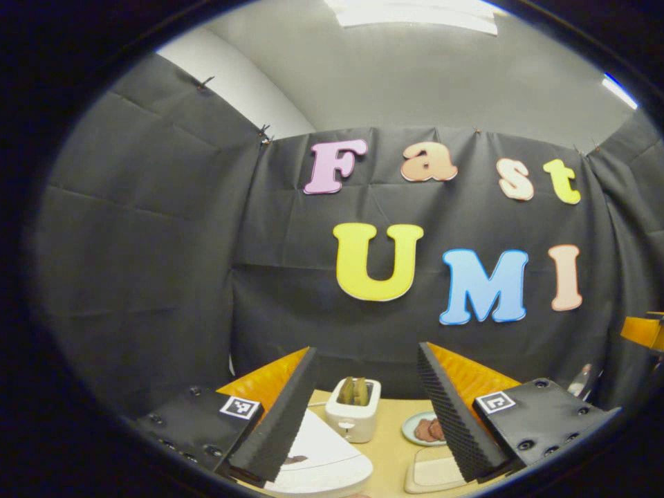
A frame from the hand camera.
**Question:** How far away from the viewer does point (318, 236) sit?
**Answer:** around 913 millimetres

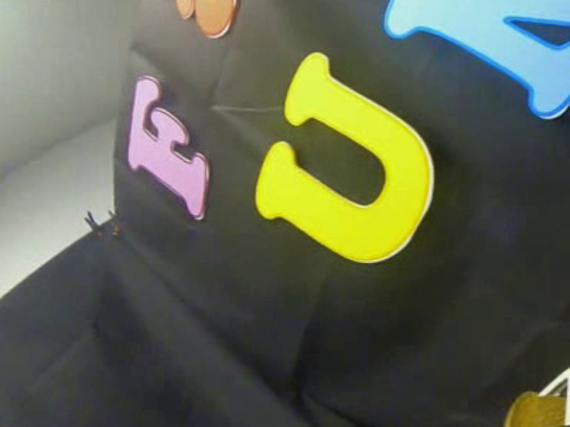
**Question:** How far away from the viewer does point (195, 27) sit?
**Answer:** around 856 millimetres

